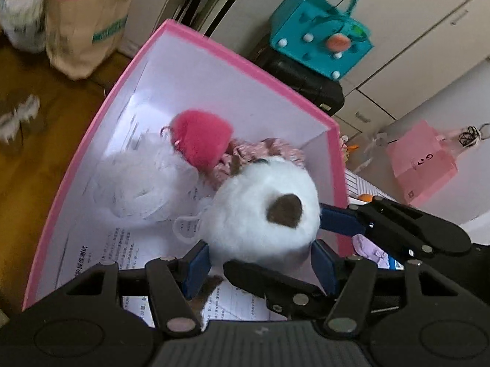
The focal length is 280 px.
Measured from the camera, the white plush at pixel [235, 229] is 13.6 cm away.
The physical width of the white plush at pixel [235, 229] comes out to 6.1 cm.
